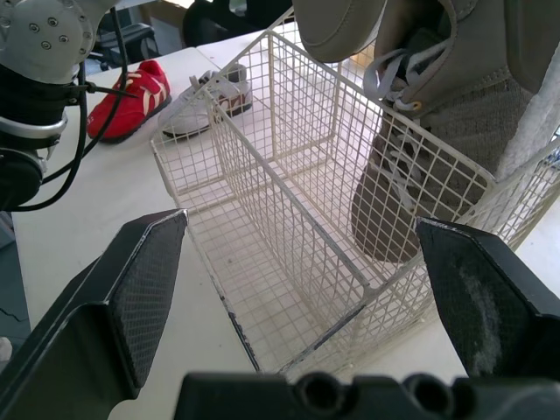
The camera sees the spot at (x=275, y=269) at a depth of 348 mm.
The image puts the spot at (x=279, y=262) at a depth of 352 mm.
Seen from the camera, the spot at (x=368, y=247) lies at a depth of 302 mm.
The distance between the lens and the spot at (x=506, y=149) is 159 mm.
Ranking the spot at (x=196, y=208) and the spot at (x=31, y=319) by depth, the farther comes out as the spot at (x=196, y=208).
